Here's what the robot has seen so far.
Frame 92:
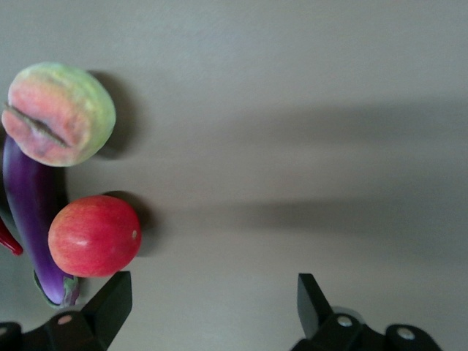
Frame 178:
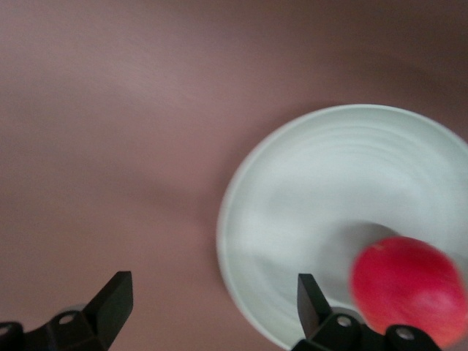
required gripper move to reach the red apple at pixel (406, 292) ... right by 13 cm, then down by 3 cm, then forward by 3 cm
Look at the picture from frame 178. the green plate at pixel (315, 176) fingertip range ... 13 cm
